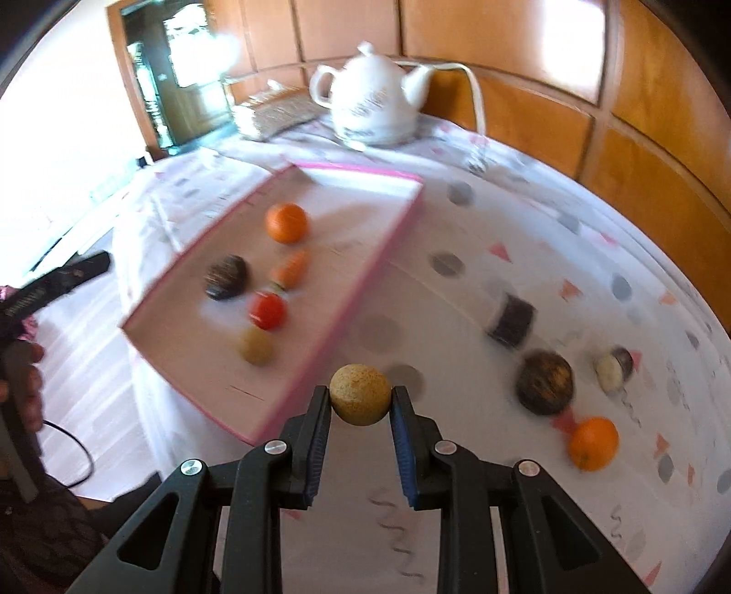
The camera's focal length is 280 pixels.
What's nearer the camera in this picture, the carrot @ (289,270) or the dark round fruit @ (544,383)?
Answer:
the dark round fruit
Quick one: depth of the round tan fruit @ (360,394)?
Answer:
~10.7 centimetres
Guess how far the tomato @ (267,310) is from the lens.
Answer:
~19.6 centimetres
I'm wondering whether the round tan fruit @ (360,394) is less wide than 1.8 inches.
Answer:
yes
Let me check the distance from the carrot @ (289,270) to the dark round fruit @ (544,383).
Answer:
~20.9 centimetres
